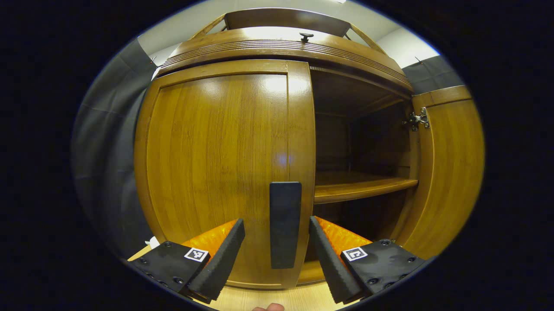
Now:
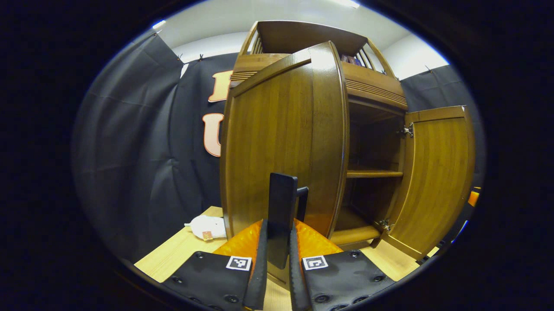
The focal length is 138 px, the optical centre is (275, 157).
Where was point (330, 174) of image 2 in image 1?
moved
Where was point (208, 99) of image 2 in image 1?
hidden
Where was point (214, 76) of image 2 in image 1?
hidden
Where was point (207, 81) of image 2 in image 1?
hidden
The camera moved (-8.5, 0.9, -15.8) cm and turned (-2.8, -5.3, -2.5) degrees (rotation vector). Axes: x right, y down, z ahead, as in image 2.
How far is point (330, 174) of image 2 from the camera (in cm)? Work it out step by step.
Same point in image 1: it moved, so can't triangulate
Depth ~ 13.5 cm
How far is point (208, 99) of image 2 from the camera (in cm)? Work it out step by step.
Same point in image 1: hidden, so can't triangulate
Depth ~ 78.5 cm
